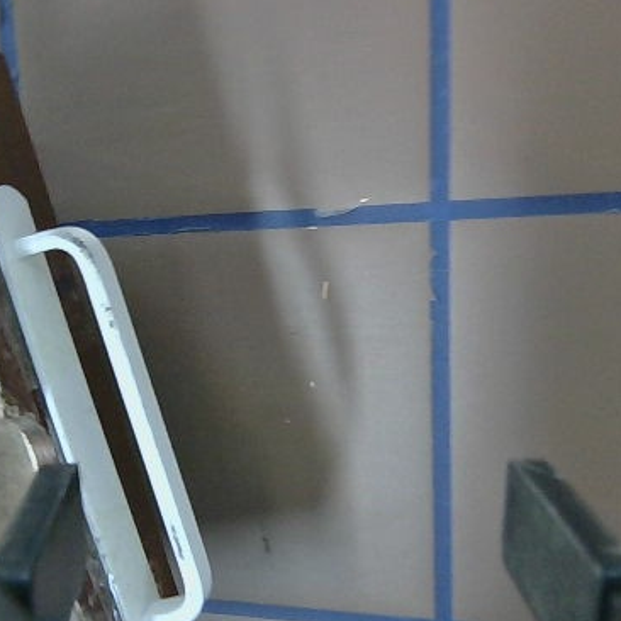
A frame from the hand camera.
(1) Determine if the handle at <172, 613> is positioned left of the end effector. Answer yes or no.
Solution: yes
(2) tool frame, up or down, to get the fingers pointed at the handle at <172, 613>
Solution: down
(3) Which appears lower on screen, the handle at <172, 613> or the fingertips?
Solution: the handle at <172, 613>
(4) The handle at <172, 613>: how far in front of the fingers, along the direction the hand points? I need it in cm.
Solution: ~12.9 centimeters
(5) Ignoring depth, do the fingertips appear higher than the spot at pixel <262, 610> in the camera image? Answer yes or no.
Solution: yes
